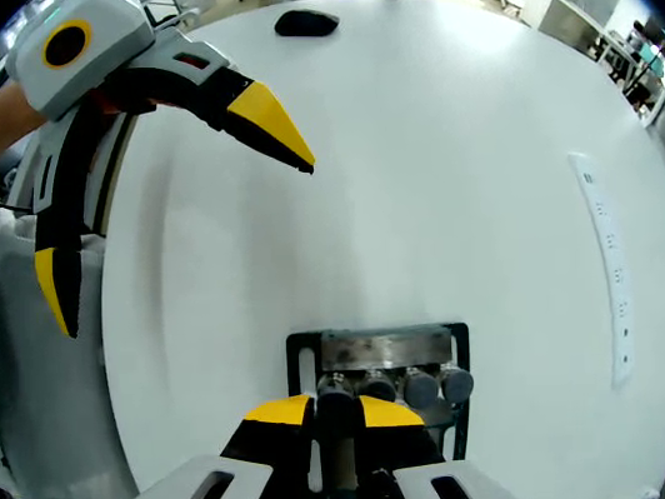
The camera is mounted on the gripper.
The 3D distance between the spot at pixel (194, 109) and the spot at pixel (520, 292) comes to 26.9 centimetres.
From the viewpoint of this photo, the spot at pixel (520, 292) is 18.8 centimetres away.
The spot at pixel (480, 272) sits 19.5 centimetres from the camera.
